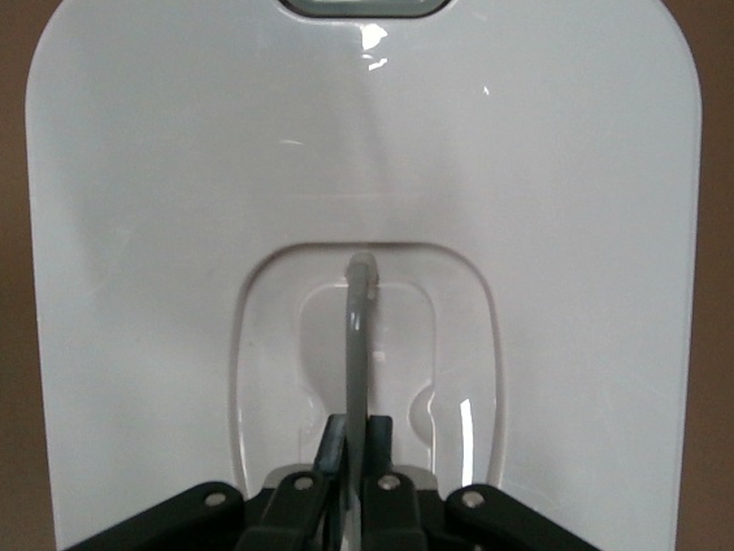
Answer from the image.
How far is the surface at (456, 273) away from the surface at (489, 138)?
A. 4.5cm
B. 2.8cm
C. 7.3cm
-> A
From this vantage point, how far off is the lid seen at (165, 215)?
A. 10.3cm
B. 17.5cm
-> B
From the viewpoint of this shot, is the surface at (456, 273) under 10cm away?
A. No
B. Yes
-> A
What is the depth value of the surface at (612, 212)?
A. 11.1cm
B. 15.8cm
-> B
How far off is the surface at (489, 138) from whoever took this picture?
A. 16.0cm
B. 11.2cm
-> A
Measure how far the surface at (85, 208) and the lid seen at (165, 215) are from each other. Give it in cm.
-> 2.8cm.
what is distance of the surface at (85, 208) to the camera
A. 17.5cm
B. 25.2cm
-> A
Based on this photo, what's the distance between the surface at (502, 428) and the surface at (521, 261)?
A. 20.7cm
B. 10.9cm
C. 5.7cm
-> C
